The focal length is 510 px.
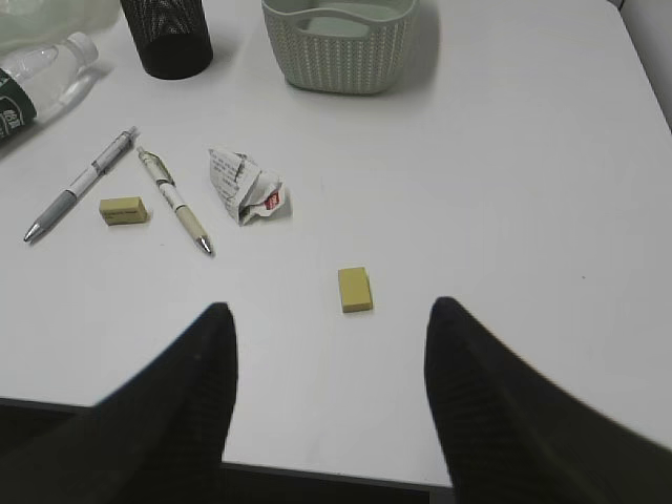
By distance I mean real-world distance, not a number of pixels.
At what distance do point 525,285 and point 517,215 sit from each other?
6.8 cm

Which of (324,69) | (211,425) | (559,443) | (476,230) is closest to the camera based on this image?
(559,443)

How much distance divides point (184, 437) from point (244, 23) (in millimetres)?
613

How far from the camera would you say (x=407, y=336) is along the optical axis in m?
0.365

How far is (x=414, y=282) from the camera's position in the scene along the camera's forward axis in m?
0.392

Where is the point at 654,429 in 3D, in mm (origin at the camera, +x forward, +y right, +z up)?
(324, 197, -123)

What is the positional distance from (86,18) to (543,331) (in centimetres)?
61.2

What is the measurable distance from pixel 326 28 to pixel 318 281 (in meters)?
0.307

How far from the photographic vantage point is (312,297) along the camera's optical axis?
15.20 inches

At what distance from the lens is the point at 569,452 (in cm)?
6.4

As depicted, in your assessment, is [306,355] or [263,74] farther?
[263,74]

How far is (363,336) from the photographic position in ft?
1.199

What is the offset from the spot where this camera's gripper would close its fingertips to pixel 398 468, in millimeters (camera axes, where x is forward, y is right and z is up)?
(192, 37, -117)

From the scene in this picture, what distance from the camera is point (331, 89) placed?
0.529 metres

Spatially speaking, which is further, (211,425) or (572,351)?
(572,351)

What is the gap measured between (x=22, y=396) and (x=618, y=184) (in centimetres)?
48.8

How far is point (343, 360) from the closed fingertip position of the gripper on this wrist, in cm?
24.2

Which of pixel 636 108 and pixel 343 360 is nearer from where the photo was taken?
pixel 343 360

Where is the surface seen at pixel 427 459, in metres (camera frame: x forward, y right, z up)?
(0.316, 0.055, -0.138)

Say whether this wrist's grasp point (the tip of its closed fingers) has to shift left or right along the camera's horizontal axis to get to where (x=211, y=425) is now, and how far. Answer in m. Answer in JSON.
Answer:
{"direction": "left", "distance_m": 0.023}

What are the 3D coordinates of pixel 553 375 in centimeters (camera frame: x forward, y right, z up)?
(34.7, 14.4, -9.6)

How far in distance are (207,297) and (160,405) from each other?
1.050 feet

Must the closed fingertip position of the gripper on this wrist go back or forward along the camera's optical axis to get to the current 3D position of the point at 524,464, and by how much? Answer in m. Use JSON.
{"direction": "back", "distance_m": 0.054}

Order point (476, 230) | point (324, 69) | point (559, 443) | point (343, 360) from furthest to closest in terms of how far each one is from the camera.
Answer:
1. point (324, 69)
2. point (476, 230)
3. point (343, 360)
4. point (559, 443)

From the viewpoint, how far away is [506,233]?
1.374 feet

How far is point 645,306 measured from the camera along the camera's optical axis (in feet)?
1.235

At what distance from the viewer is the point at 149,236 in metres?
0.425
